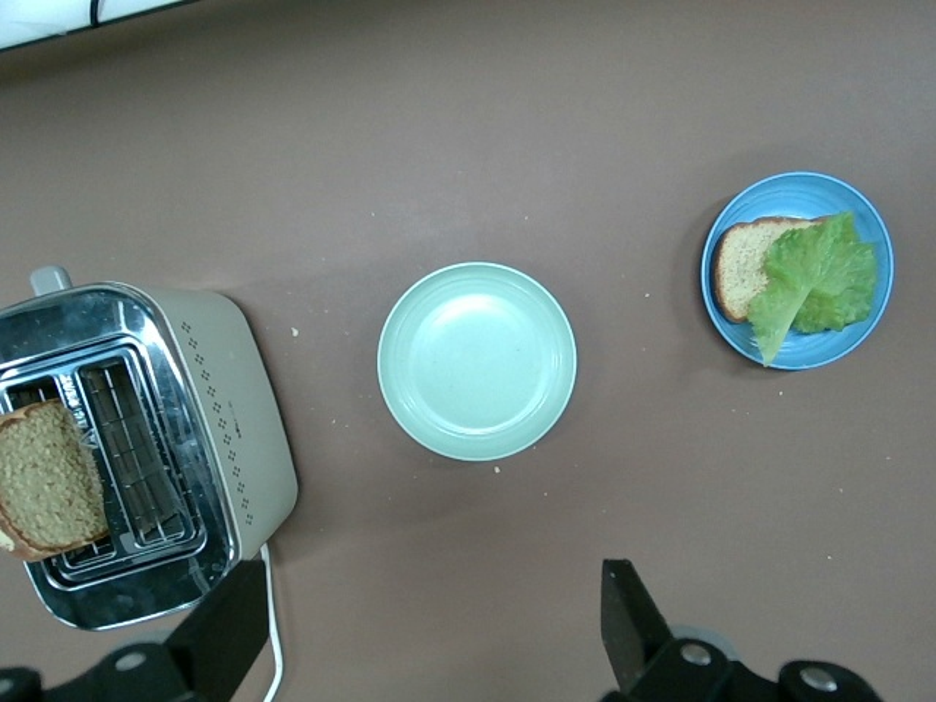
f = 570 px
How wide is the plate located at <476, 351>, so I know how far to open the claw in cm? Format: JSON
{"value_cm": 19.8}
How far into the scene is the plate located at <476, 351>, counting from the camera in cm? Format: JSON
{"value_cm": 58.3}
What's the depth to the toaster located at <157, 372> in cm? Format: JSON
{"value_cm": 40.4}
